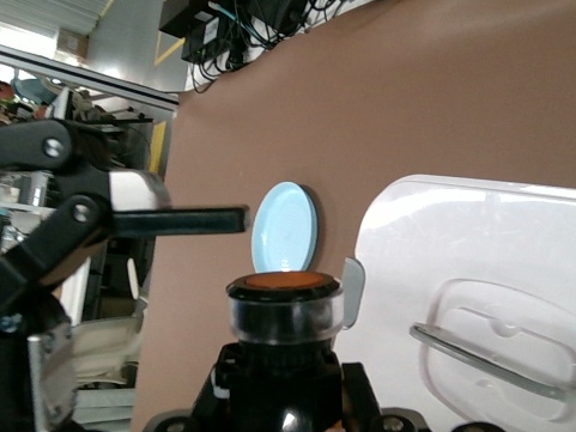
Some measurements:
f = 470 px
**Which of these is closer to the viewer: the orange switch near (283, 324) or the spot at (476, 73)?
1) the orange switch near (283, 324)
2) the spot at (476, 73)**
1)

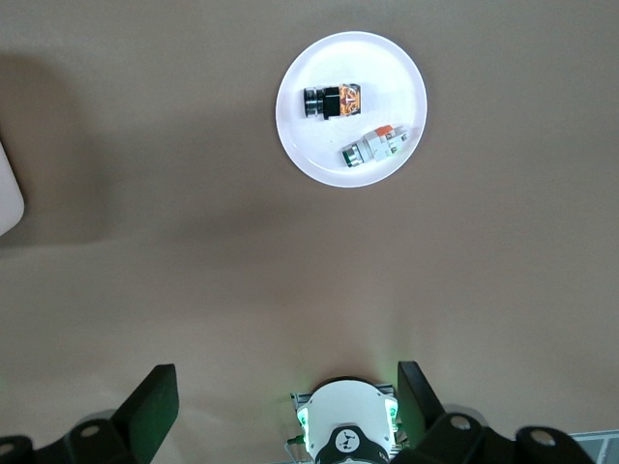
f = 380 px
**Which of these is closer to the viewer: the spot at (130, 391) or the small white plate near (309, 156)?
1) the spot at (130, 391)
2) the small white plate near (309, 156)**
2)

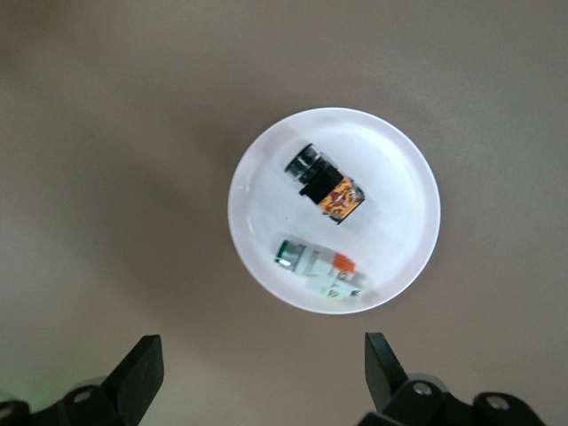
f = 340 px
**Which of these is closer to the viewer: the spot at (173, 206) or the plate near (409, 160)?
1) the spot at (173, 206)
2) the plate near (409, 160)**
2)

